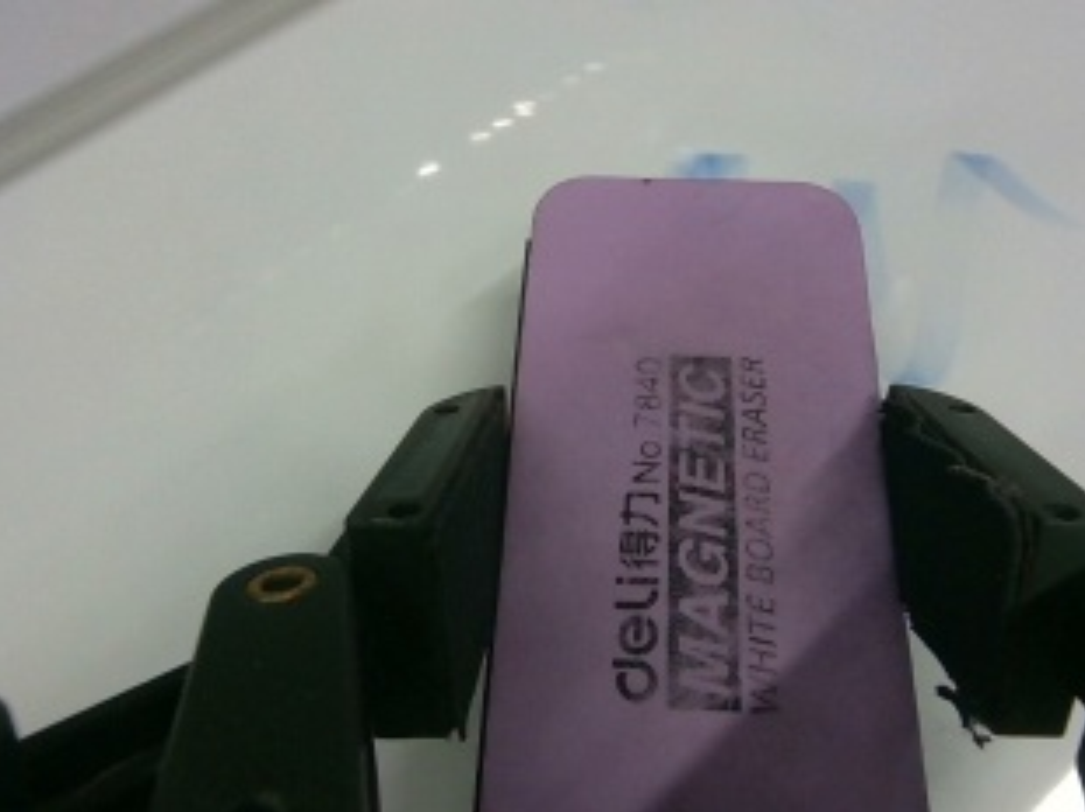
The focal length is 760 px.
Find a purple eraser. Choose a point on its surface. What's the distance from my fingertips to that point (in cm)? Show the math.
Where the fingertips would meet: pixel (687, 471), depth: about 11.4 cm
Purple eraser: pixel (701, 712), depth: about 7.7 cm
Forward = object depth - fingertip depth = 7.7 - 11.4 = -3.7 cm
Right of the fingertips: about -0.2 cm
Down from the fingertips: about 2.2 cm
Total distance = sqrt(forward^2 + right^2 + down^2) = sqrt((-3.7)^2 + (-0.2)^2 + 2.2^2) = 4.3 cm
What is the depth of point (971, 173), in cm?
15.5
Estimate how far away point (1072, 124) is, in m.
0.159
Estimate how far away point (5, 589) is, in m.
0.126
